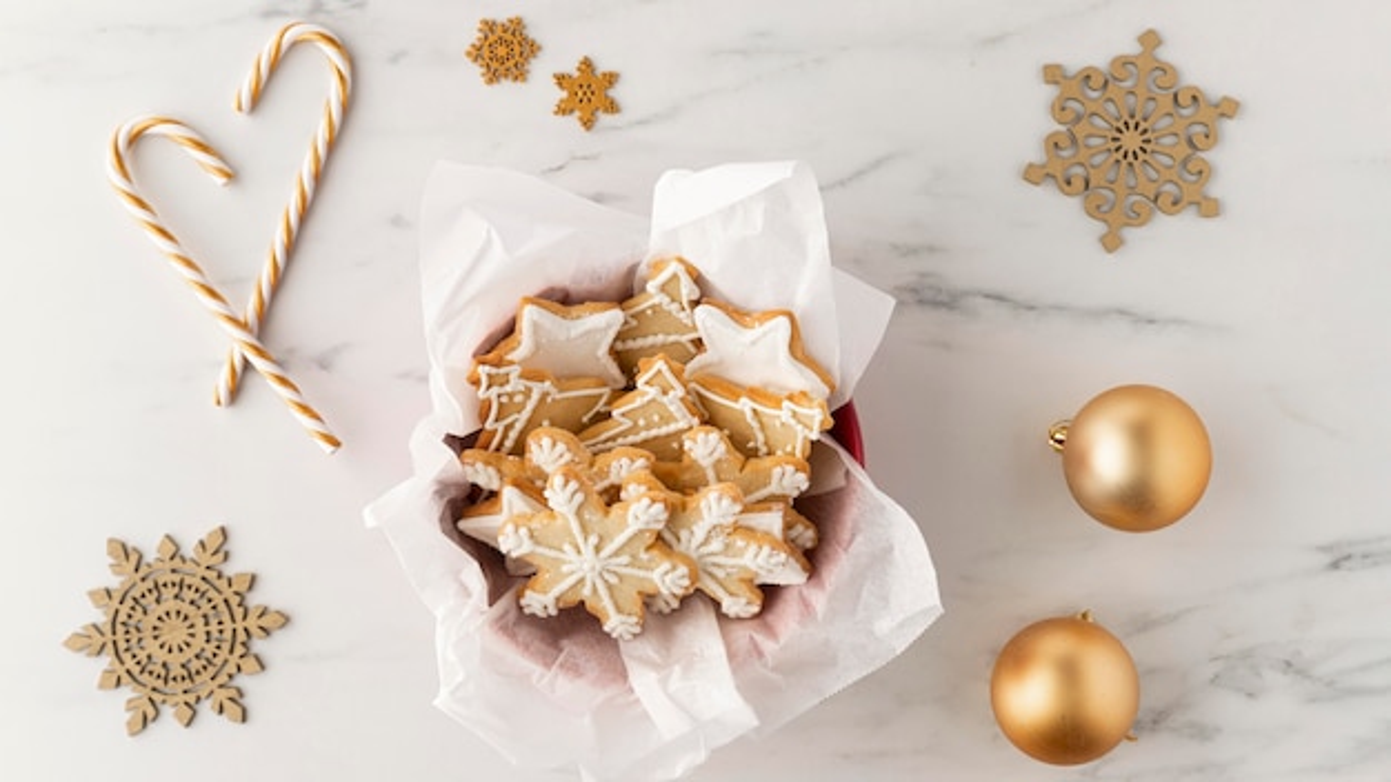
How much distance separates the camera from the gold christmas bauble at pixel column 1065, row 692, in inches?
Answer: 33.8 in
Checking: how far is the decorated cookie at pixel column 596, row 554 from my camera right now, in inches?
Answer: 32.2 in
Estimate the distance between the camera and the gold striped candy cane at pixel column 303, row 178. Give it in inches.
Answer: 35.5 in
